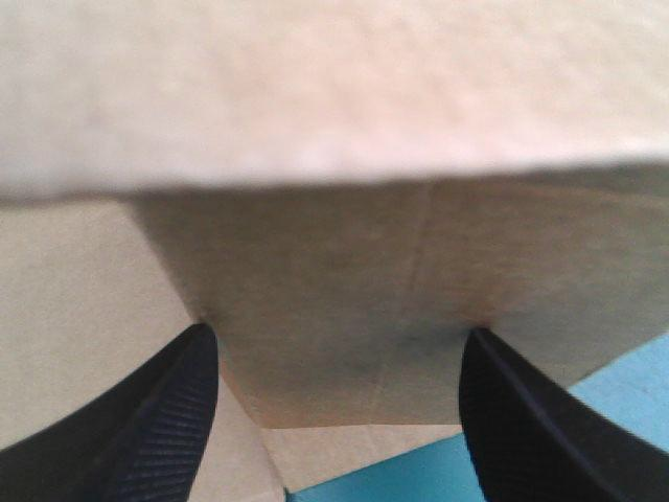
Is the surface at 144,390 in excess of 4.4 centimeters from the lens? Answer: Yes.
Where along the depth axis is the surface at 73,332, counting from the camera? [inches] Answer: 10.5 inches.
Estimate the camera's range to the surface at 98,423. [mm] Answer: 77 millimeters.
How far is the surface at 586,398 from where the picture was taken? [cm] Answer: 22.8 centimeters.
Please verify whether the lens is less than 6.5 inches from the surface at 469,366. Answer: Yes.
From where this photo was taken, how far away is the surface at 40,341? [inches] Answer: 10.5 inches.
